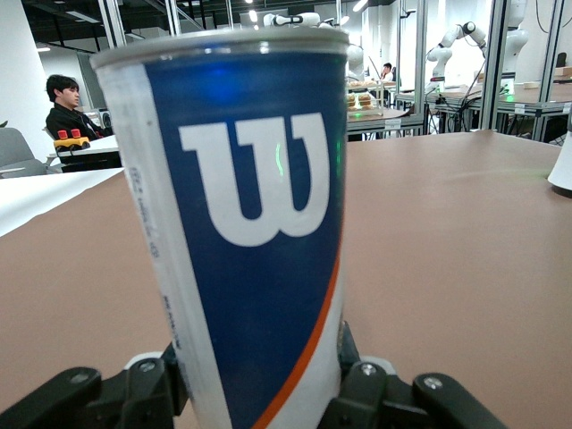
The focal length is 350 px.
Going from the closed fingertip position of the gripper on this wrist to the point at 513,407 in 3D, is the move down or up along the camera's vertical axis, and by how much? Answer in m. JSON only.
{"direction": "down", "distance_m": 0.056}

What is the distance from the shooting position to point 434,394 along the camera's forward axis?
100 mm

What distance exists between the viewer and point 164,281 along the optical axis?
3.91 inches

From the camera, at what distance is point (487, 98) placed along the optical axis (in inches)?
45.64

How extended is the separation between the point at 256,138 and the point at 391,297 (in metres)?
0.289

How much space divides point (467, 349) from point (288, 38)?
0.270 m

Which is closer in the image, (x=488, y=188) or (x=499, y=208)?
(x=499, y=208)

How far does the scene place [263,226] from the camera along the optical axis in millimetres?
91

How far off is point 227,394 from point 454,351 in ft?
0.714

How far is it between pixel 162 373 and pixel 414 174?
2.323 ft

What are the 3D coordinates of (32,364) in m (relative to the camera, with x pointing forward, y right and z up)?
(0.291, -0.217, -0.124)

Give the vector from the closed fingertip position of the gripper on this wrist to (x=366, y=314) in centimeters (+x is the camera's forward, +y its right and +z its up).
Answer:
(15.0, 8.1, -2.5)

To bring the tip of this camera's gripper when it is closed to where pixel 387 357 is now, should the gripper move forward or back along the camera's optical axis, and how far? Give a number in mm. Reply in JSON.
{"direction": "forward", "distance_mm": 98}

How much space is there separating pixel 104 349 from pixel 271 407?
254 millimetres

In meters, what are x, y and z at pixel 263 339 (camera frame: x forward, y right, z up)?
(0.101, -0.007, -0.035)

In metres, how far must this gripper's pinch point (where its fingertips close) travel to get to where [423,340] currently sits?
0.167

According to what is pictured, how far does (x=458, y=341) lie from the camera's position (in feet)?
0.891

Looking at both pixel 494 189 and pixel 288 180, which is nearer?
pixel 288 180

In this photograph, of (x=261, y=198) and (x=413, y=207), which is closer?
(x=261, y=198)

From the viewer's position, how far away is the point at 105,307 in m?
0.363

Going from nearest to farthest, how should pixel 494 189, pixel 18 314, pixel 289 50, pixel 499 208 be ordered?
pixel 289 50, pixel 18 314, pixel 499 208, pixel 494 189

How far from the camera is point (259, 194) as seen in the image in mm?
88

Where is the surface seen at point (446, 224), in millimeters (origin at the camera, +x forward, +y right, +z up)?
(479, 219, -9)

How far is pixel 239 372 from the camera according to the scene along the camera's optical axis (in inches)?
4.08

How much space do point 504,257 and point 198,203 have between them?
0.399 m

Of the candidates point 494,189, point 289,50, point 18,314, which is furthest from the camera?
point 494,189

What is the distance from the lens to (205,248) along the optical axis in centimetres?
9.1
